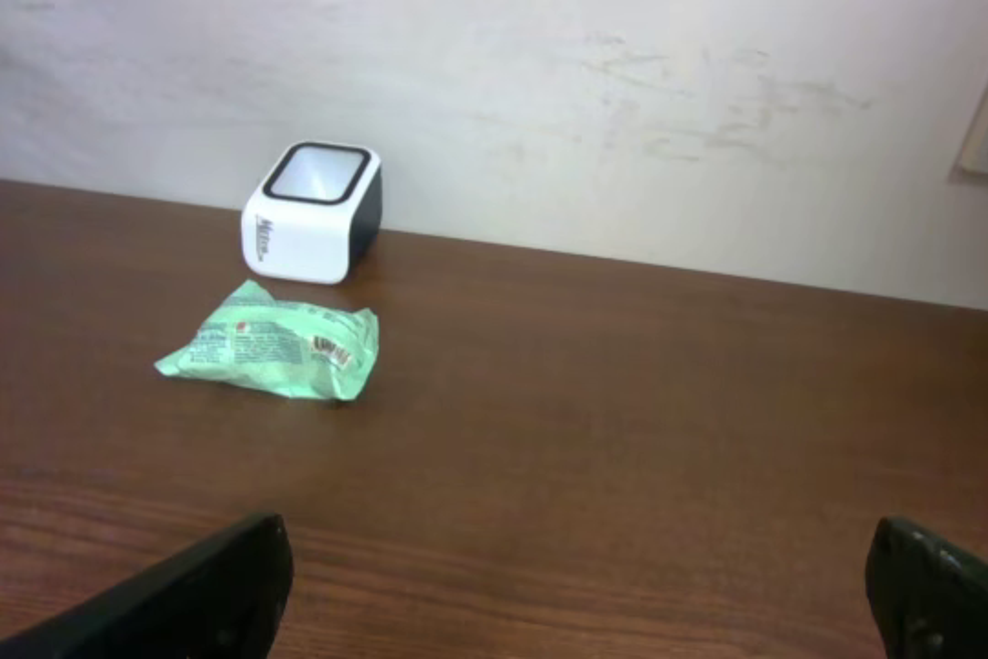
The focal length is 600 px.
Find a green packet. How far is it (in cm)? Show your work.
Location: (286, 348)
Endpoints: (199, 326), (376, 356)
Apparent span = √((376 - 199)² + (356 - 326)²) = 180 px
Actual span ≈ 10.6 cm
Distance = focal length · actual span / apparent span = 600 · 10.6 / 180 = 35.3 cm
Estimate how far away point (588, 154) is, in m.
0.577
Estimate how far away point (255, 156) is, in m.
0.599
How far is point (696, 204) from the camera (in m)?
0.592
